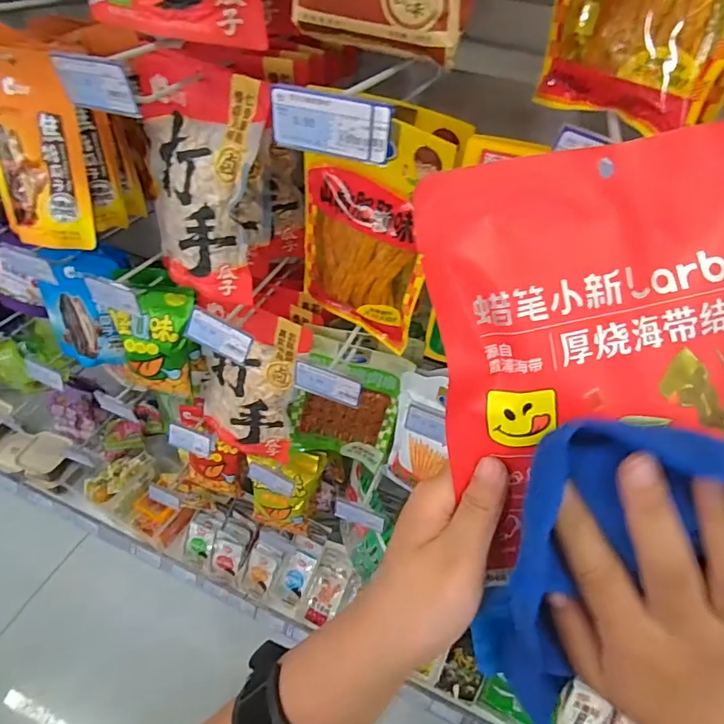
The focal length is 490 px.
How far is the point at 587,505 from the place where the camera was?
201 millimetres

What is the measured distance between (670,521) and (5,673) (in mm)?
1713

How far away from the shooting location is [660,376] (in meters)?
0.208

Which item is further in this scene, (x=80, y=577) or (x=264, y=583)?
(x=80, y=577)

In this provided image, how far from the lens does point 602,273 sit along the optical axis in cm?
20.4

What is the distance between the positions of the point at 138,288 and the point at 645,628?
679 millimetres

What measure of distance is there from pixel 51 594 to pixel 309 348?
1316 mm

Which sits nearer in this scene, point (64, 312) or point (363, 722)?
point (363, 722)

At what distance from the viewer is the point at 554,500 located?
0.650 ft

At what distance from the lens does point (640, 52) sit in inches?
14.47

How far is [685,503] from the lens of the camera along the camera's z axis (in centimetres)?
18.8

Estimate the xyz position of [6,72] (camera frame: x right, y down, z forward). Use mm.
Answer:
(-376, -306, 519)

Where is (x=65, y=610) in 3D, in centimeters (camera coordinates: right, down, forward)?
(-86.6, 72.5, 143.3)

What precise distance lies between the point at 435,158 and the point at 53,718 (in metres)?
1.718

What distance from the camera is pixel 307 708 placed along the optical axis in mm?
243

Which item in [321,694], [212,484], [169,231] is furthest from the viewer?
[212,484]

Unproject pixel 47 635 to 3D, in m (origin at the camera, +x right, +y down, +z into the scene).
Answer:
(-0.888, 0.775, 1.390)

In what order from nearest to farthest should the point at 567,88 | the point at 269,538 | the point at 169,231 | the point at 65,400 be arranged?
the point at 567,88 → the point at 169,231 → the point at 269,538 → the point at 65,400

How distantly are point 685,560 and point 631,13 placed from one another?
38.6cm

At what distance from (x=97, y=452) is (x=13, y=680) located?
628 millimetres

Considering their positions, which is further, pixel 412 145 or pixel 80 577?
pixel 80 577

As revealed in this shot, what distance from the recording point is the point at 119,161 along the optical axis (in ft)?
2.027

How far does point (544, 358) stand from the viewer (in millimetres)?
202
